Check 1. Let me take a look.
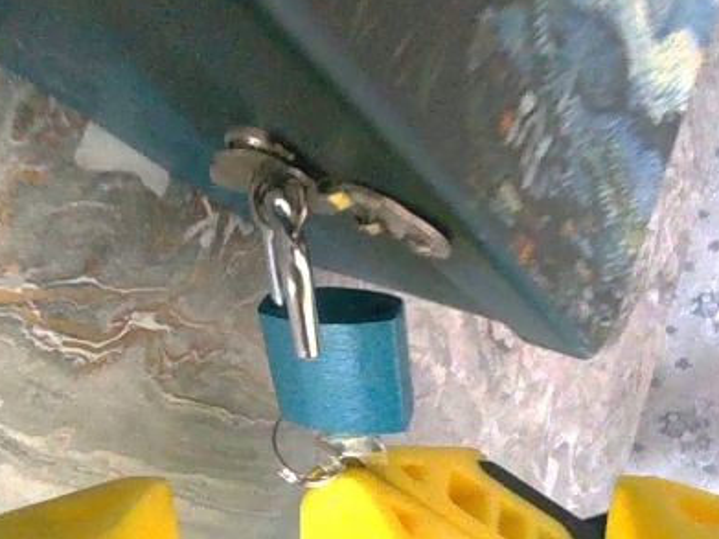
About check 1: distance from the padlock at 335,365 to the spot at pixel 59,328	0.052 meters
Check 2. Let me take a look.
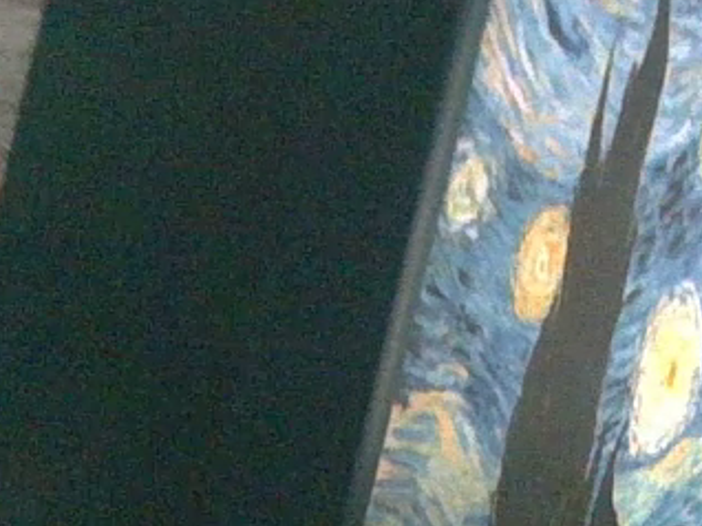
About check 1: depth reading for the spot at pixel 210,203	0.155 meters
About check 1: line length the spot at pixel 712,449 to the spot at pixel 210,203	0.634 meters
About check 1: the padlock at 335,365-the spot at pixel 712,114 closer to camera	the padlock at 335,365
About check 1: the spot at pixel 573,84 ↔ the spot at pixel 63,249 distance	0.091 meters
